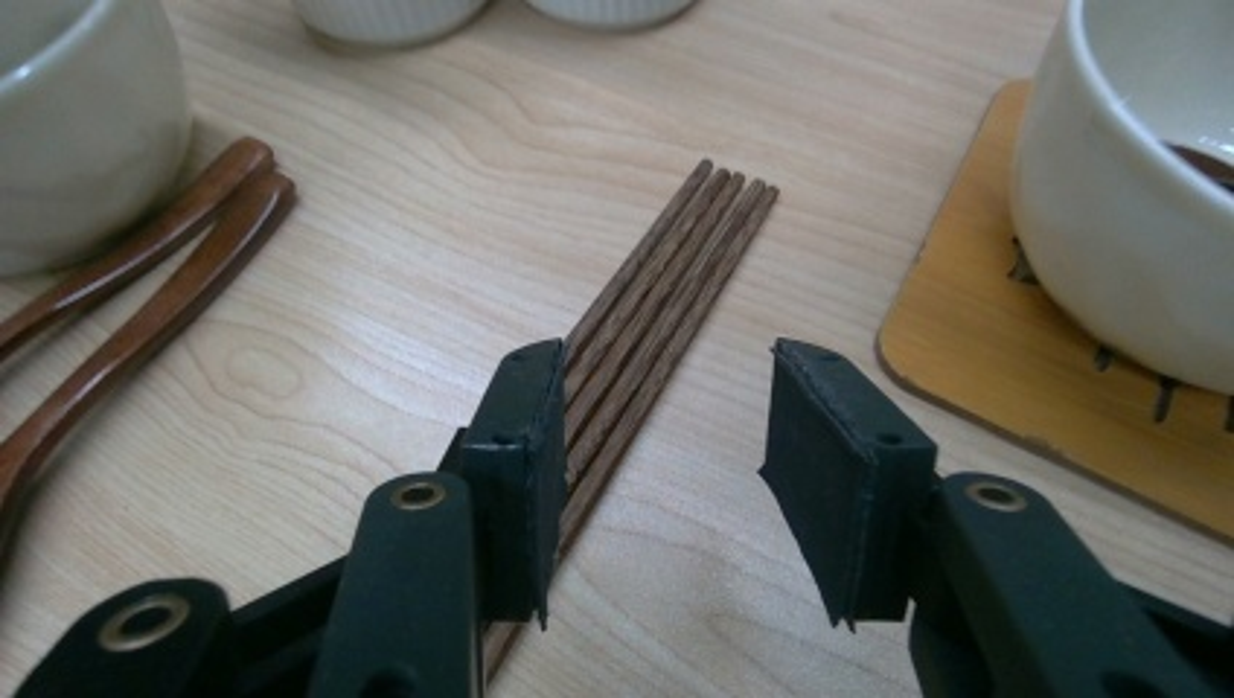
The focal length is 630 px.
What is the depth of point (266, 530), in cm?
15.2
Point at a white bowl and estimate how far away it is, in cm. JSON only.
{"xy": [1119, 213], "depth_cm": 12.3}
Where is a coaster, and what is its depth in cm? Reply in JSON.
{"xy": [982, 347], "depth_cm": 16.8}
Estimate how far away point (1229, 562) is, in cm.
14.2
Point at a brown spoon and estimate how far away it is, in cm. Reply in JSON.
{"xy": [251, 216], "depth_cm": 19.4}
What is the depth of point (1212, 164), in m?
0.17
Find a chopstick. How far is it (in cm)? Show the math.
Pixel: (641, 324)
Edge pixels: (581, 320), (671, 374)
Size in pixels = √((671 − 581)² + (374 − 320)²) = 105 px
Physical size ≈ 2.9 cm
Distance from the camera = focal length × physical size / size in pixels = 630 × 2.9 / 105 = 17.4 cm
